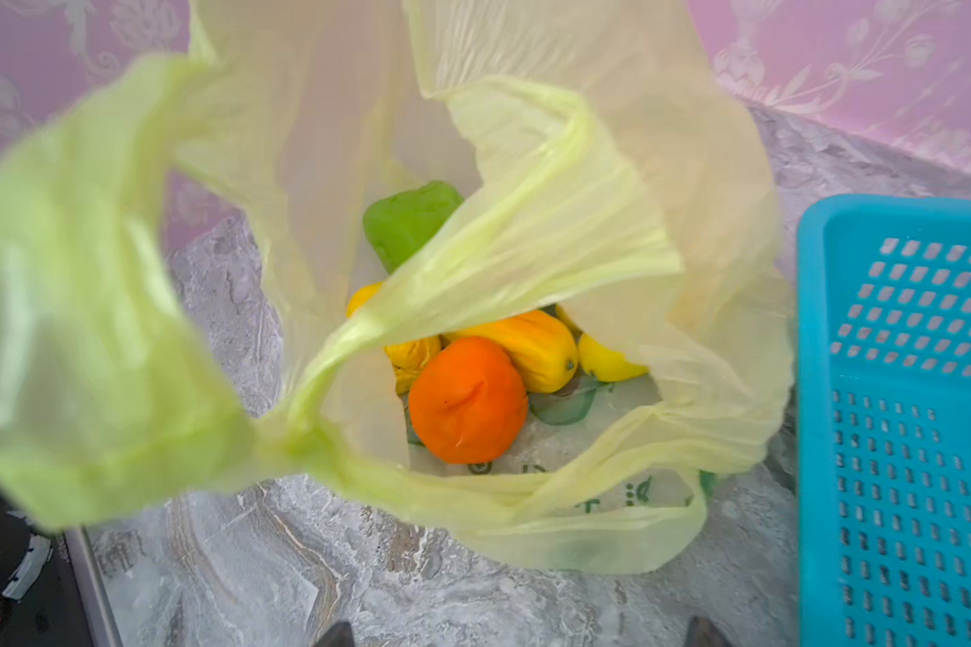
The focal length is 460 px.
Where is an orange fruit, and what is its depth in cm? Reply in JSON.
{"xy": [468, 404], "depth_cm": 25.7}
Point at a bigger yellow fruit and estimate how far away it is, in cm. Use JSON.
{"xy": [532, 336], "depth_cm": 30.1}
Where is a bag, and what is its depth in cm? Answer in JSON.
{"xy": [536, 95], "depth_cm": 11.0}
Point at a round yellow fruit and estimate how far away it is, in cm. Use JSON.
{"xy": [609, 367], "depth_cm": 29.6}
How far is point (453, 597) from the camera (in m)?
0.265
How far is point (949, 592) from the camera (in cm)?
23.7
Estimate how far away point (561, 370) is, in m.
0.291
